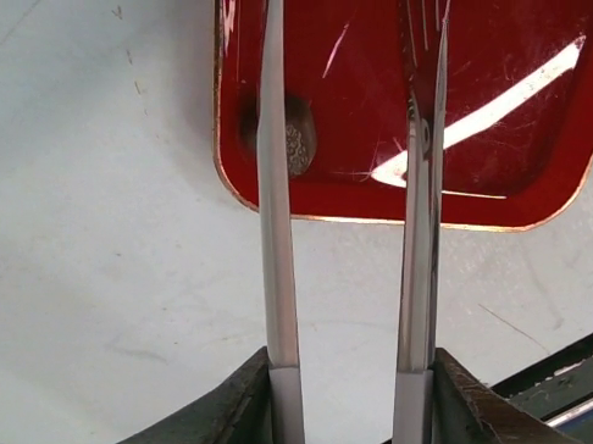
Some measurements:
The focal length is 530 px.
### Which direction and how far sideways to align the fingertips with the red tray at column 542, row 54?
Close to 8.2 centimeters right.

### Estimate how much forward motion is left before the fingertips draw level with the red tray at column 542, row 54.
14.3 centimeters.

